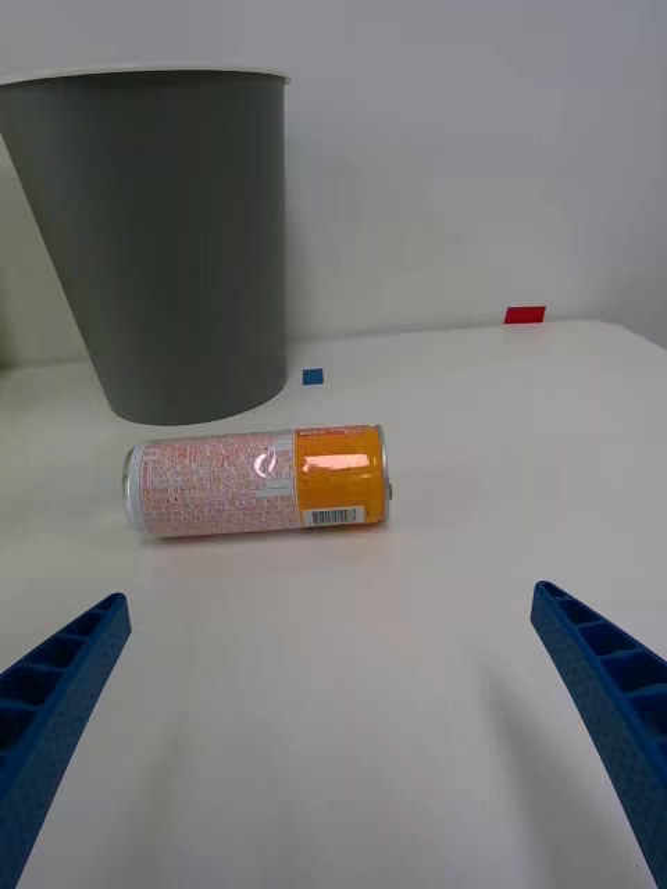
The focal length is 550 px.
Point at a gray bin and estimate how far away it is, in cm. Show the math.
Pixel: (166, 227)
Edge pixels: (143, 71), (143, 421)
Size in the image = 421 - 71 = 350 px
True size ≈ 23.2 cm
Distance = focal length × true size / size in the image = 550 × 23.2 / 350 = 36.5 cm
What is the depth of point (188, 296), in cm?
37.2
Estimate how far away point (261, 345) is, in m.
0.427
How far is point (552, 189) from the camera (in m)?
0.521
